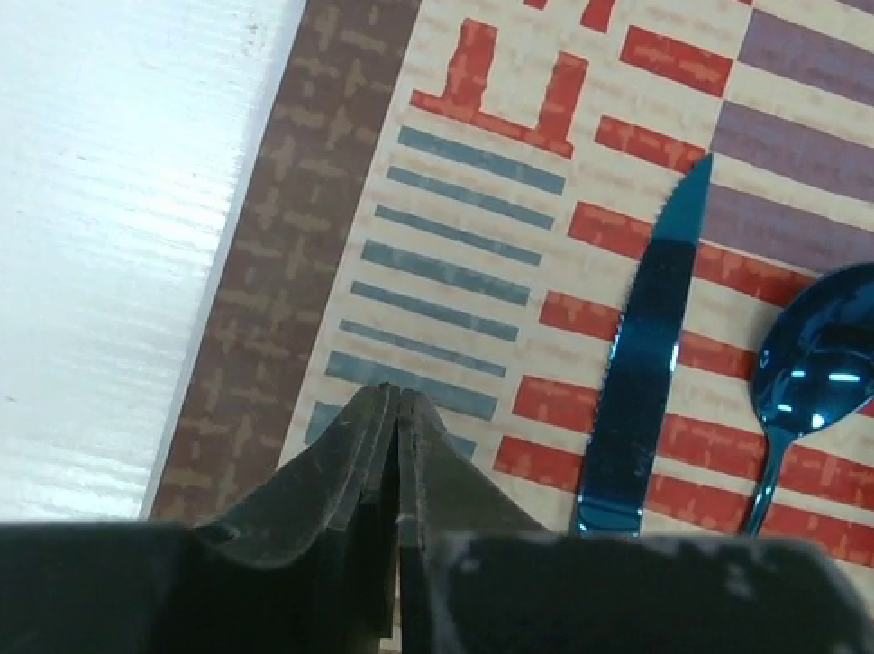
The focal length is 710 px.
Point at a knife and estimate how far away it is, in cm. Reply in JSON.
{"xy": [642, 357], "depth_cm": 19.3}
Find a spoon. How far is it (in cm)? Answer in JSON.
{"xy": [851, 330], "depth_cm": 18.0}
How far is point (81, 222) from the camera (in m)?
0.177
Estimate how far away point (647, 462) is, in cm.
19.5
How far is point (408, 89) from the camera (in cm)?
18.5
